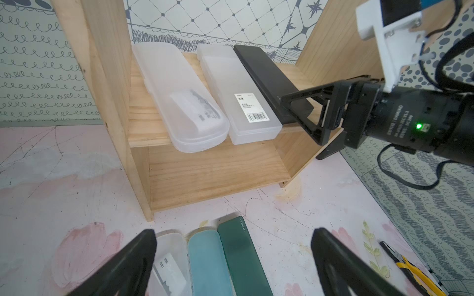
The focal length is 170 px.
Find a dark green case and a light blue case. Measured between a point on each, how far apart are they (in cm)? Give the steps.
Dark green case: pixel (247, 274), depth ≈ 35.6 cm
Light blue case: pixel (209, 270), depth ≈ 35.2 cm
Difference across the image ≈ 8.1 cm
Depth difference = 35.6 - 35.2 = 0.4 cm
Total distance = √(difference across the image² + depth difference²) = √(8.1² + 0.4²) = 8.1 cm
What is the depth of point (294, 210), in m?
0.502
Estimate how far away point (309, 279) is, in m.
0.403
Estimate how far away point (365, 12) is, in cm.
16.8
